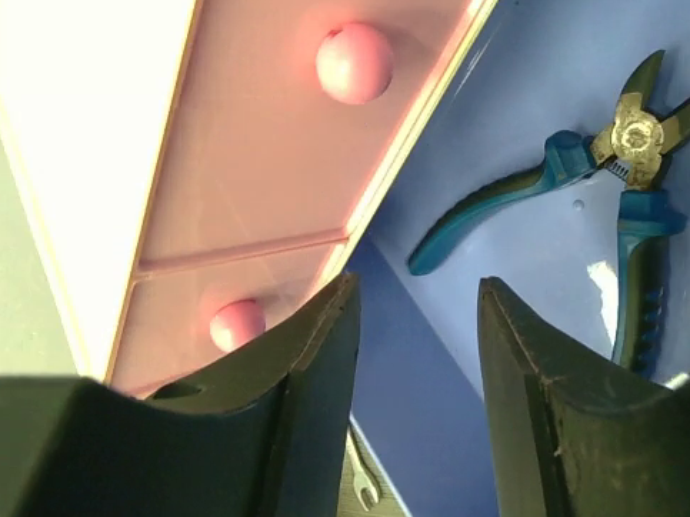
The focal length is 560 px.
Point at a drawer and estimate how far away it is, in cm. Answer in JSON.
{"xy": [165, 343], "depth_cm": 18.9}
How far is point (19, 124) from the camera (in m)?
0.237
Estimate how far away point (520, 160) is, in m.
0.238
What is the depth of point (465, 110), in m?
0.256
